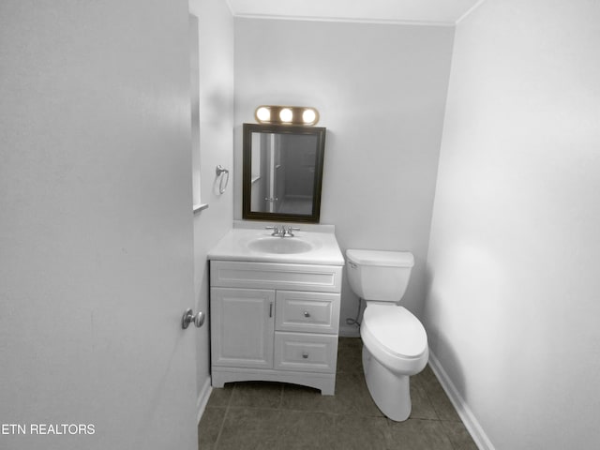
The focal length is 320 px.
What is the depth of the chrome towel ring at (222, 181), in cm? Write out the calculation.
Endpoints: (221, 165), (221, 194)
Physical size ≈ 18.2 cm
Apparent size = 194 - 165 = 29 px
Distance from the camera = focal length * physical size / apparent size = 320 * 18.2 / 29 = 200.8 cm
